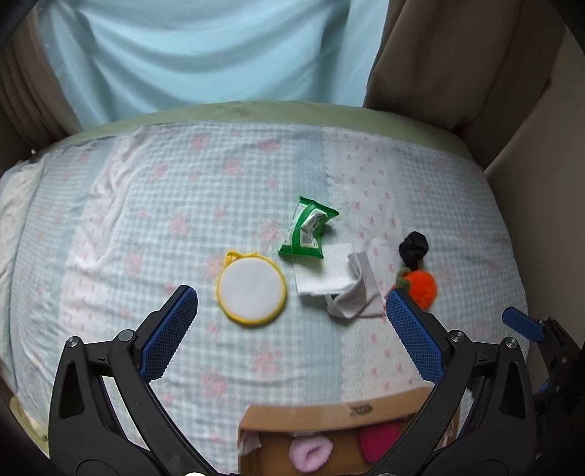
Q: The surface at (142, 118) nearer to the lens than the surface at (352, 79)? Yes or no?
A: Yes.
Q: Estimate how far from the lens the surface at (274, 155) is. Use inches.
A: 17.9 in.
Q: What's the range from the camera to the surface at (274, 140)? Use inches.
A: 18.6 in.
Q: I need the actual distance from the surface at (274, 140) to the surface at (274, 155), not the on-screen one. Use inches.
A: 1.8 in.
Q: From where this photo was taken, how far away is the surface at (287, 82)? Use inches.
A: 27.4 in.
